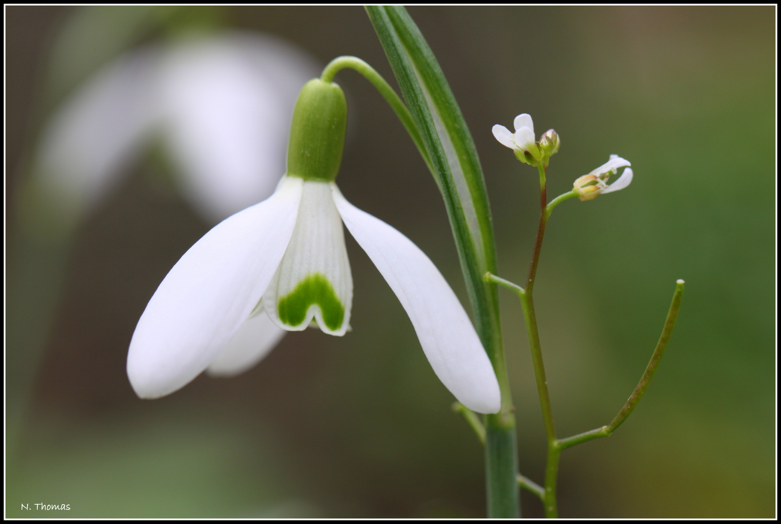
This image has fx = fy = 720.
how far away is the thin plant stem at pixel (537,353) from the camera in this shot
approximately 5.9 cm
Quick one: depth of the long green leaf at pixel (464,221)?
approximately 6.0 cm
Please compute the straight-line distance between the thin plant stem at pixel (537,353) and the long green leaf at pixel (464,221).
approximately 1.2 cm
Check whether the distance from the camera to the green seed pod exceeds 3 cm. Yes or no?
yes
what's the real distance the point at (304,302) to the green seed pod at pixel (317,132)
approximately 1.6 cm
